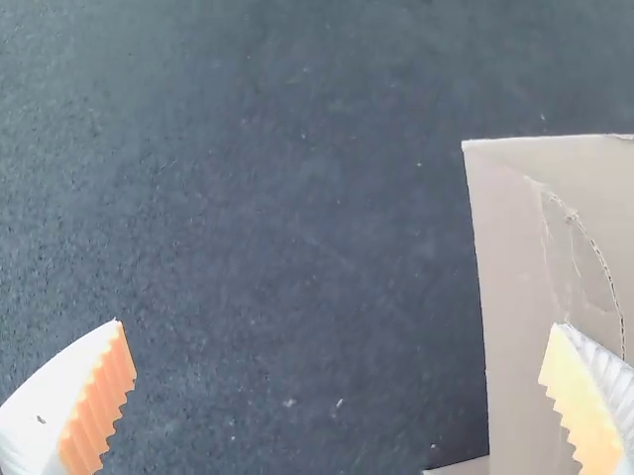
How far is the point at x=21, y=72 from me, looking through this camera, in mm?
about 336 mm
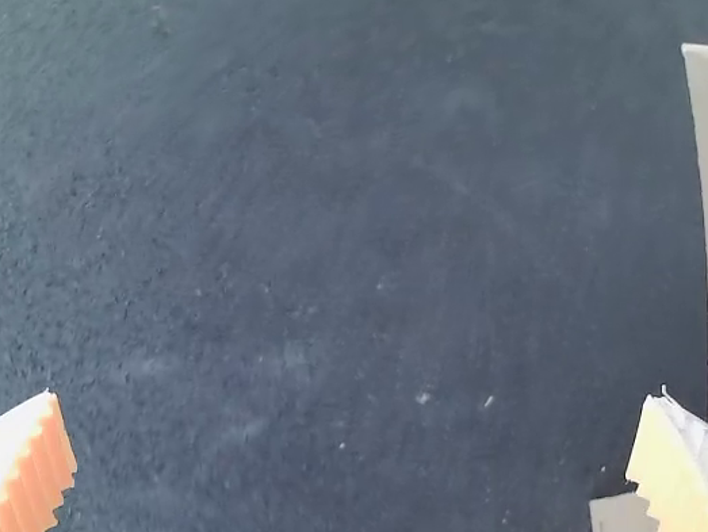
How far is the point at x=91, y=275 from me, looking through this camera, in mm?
about 295 mm
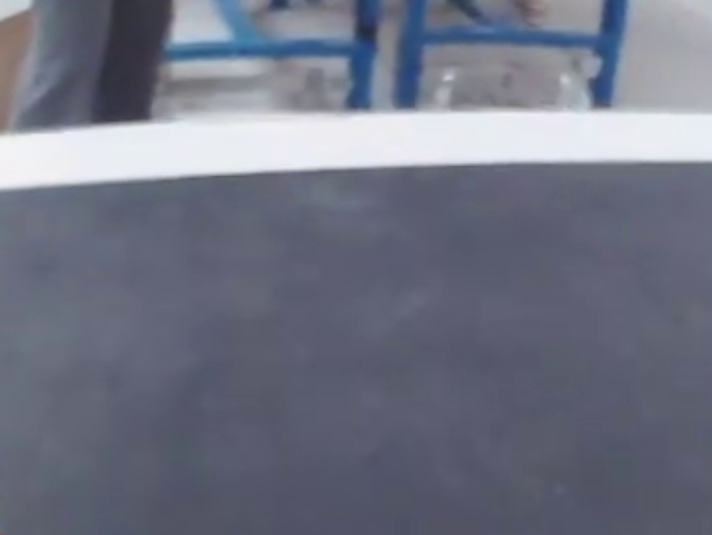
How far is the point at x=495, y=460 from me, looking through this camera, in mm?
about 598 mm
